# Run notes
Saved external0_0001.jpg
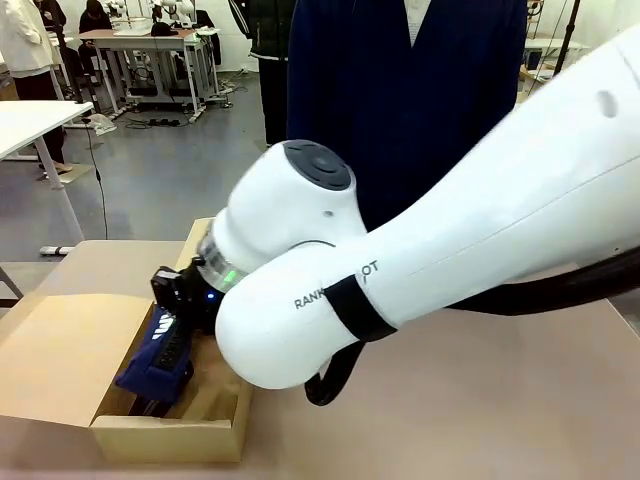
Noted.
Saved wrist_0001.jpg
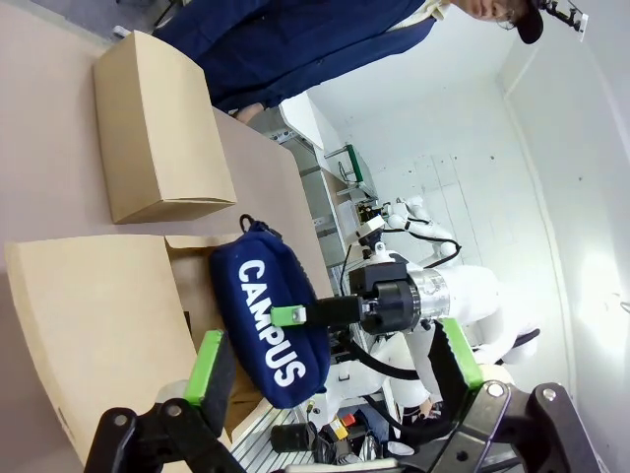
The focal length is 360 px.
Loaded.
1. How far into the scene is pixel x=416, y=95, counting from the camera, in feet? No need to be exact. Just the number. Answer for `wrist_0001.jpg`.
11
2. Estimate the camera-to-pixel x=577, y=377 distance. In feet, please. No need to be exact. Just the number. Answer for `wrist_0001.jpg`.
10
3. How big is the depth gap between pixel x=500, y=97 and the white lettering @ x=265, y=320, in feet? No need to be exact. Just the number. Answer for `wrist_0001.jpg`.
9
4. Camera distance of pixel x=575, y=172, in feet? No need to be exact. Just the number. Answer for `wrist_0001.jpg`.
8
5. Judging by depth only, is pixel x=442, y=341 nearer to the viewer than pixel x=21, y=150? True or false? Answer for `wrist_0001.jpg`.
True.
